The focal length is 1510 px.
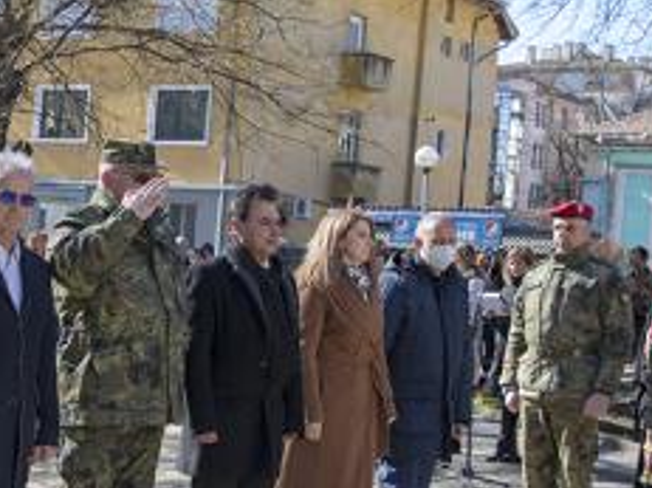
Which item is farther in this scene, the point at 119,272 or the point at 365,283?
the point at 365,283

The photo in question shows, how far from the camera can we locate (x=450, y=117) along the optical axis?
160ft

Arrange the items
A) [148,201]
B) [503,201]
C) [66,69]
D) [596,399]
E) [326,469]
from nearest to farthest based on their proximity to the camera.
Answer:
[148,201] < [326,469] < [596,399] < [66,69] < [503,201]

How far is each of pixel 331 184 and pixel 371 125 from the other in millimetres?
2468

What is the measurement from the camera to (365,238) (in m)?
7.02

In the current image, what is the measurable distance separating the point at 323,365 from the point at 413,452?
87 cm

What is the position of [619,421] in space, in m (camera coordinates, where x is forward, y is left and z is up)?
(15.82, -2.96, -1.81)

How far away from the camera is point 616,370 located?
8154 millimetres

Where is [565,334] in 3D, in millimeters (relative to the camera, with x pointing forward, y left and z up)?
(8219, -1257, -480)

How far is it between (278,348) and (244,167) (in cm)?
3367

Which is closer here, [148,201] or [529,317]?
[148,201]

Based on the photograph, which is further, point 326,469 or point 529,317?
point 529,317

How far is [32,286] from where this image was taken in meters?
5.50

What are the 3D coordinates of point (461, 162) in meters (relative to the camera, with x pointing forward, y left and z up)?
(49.72, -4.30, 2.62)

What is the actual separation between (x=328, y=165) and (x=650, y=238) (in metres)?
9.15

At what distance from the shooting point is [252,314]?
637 centimetres

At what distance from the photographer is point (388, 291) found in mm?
7748

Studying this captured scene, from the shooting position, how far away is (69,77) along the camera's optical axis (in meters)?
17.9

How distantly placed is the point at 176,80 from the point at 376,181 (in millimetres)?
27316

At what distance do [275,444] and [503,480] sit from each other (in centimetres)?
623

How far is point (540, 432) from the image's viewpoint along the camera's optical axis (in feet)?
27.4

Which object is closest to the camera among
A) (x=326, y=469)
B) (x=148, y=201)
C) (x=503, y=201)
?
(x=148, y=201)

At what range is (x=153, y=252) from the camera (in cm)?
583
